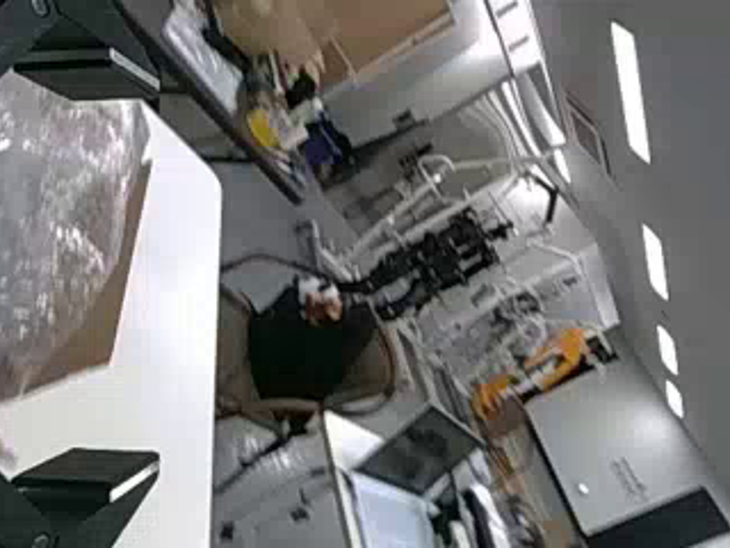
Length of the straight line joining the spot at (174, 144) and the spot at (411, 30)? (Unit: m) Just the number. -> 3.11
Camera distance of the spot at (411, 30)? (Unit: m) Just the number. -> 3.51
How far away from the viewer does the spot at (466, 393) sit? (Unit: m) Just the number. -> 5.79
